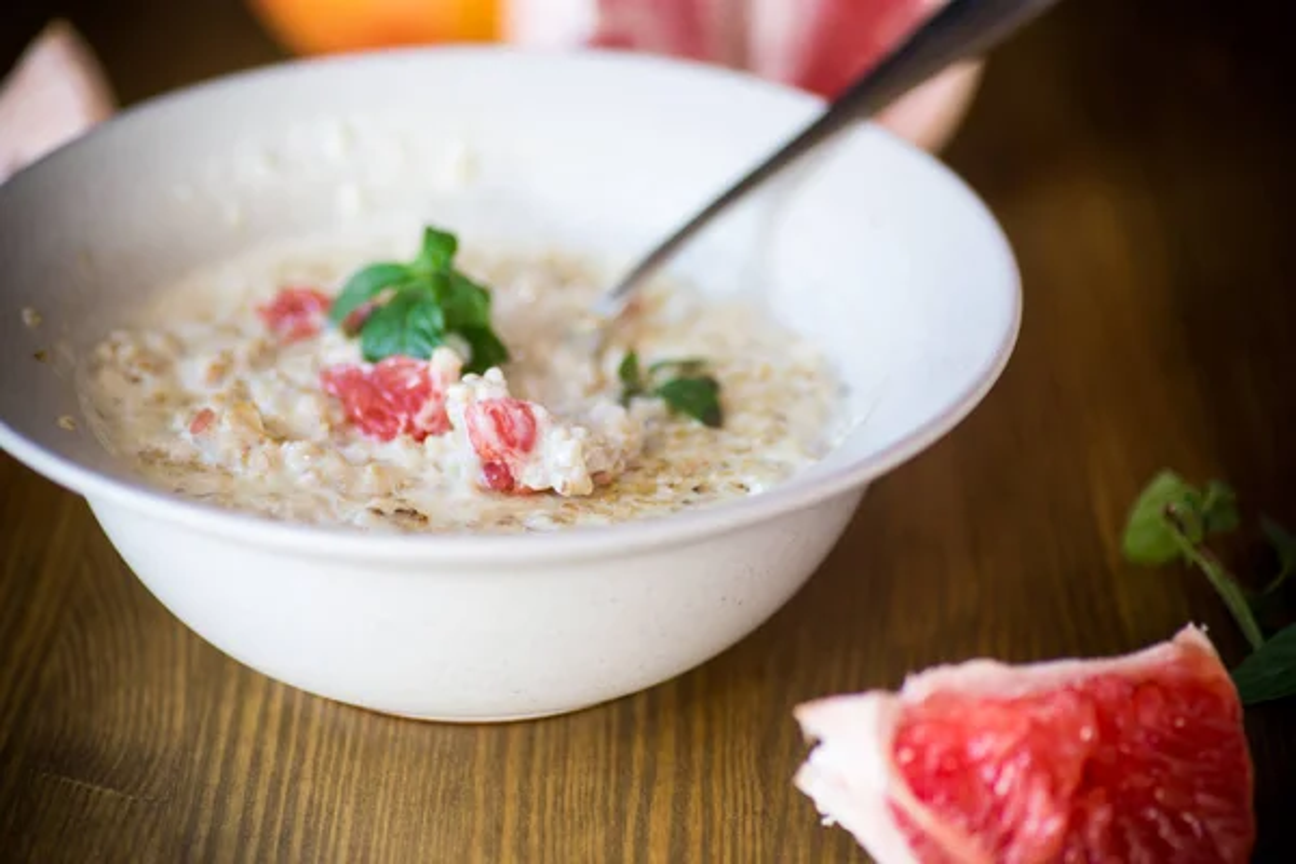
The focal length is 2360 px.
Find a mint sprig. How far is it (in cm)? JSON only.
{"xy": [420, 307], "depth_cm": 38.5}
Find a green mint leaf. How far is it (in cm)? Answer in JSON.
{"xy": [1154, 521], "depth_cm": 39.4}
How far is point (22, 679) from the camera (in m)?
0.37
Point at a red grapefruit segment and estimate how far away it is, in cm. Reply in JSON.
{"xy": [392, 398], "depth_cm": 37.5}
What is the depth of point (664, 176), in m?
0.44
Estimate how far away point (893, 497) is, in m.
0.42
